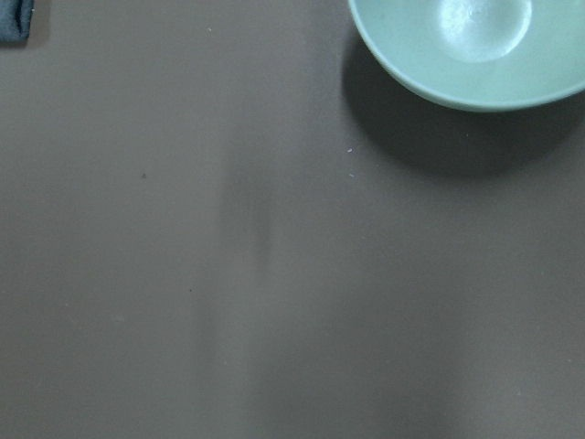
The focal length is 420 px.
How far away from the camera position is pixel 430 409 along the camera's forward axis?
0.231m

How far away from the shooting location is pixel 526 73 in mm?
212

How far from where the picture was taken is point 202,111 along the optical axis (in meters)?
0.264

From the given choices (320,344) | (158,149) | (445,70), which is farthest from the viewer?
(158,149)

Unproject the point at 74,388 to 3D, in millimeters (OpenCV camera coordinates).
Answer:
(-146, 113, 280)

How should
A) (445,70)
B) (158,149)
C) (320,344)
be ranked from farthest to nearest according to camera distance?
(158,149) → (320,344) → (445,70)

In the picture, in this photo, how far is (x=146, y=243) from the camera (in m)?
0.271

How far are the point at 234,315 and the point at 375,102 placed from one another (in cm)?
15.1

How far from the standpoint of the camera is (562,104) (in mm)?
220

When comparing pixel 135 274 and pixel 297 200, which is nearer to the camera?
pixel 297 200

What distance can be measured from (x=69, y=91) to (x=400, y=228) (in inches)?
9.27

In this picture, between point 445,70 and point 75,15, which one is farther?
point 75,15

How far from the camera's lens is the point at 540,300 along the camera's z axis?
0.723 feet

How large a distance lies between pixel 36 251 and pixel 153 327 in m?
0.101

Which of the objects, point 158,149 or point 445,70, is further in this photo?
point 158,149

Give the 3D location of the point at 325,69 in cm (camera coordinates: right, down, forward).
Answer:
(1.9, -8.7, 24.8)

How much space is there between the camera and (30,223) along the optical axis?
29.0 centimetres

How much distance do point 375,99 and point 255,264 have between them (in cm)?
11.9

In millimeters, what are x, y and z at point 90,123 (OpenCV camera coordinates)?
(-136, -63, 281)

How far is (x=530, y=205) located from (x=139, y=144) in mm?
234

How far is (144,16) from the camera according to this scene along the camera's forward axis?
10.81 inches

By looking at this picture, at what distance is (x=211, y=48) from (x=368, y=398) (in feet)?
0.752

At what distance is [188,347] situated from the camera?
0.263m
